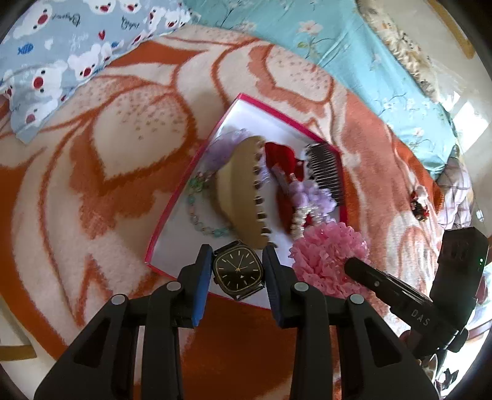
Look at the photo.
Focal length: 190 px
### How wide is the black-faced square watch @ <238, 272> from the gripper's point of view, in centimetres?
3.1 cm

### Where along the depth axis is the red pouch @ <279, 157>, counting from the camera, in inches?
9.6 in

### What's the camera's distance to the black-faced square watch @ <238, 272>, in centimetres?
10.9 cm

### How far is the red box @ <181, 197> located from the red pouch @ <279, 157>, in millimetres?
138 mm

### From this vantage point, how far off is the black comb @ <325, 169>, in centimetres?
26.8 cm

